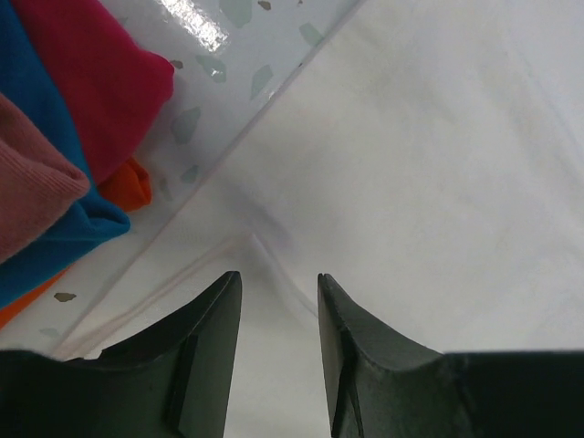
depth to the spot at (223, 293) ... 5 inches
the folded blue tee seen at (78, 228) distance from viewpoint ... 4 inches
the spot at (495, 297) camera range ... 8 inches
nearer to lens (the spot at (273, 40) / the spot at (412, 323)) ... The spot at (273, 40)
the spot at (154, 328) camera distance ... 3 inches
